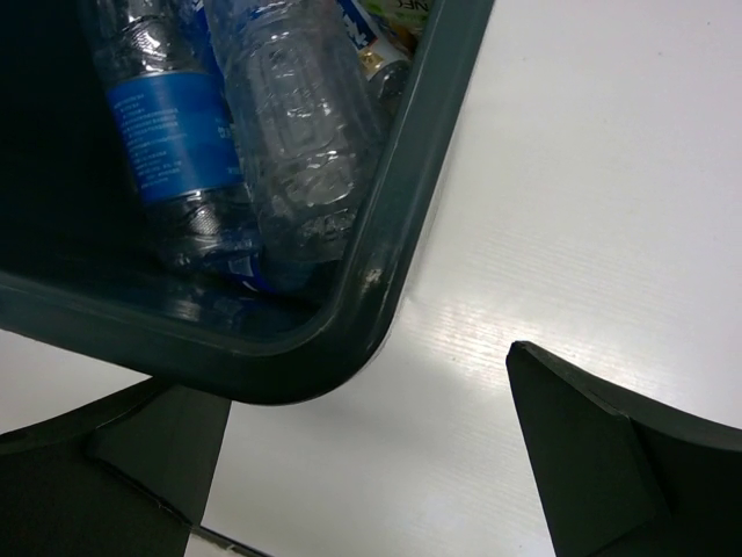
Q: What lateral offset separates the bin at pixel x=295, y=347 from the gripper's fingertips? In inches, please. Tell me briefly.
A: My estimate is 0.5 inches left.
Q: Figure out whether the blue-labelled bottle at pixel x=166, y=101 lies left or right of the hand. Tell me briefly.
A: Left, no doubt.
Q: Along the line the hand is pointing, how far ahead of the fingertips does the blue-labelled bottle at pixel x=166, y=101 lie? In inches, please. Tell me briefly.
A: Close to 6.4 inches.
